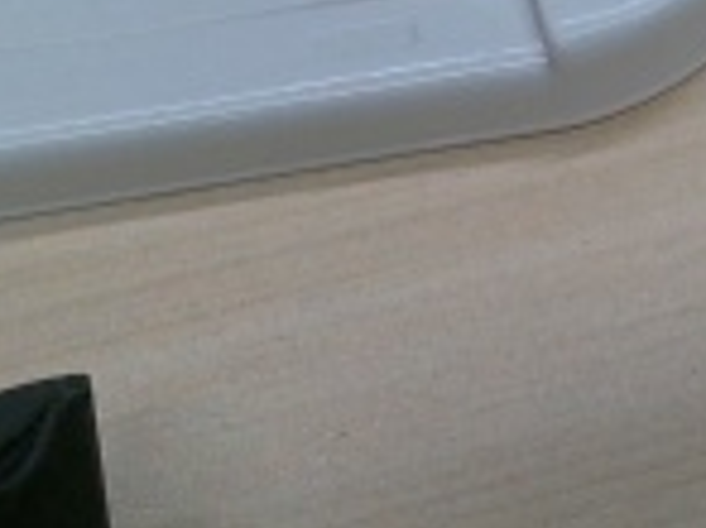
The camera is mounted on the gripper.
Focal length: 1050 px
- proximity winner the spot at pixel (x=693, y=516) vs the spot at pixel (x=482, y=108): spot at pixel (x=693, y=516)
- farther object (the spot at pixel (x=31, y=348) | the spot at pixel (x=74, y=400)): spot at pixel (x=31, y=348)
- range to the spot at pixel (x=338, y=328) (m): 0.117
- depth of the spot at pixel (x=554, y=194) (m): 0.123
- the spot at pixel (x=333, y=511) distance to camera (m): 0.105
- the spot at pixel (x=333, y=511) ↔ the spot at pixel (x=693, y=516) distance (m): 0.036
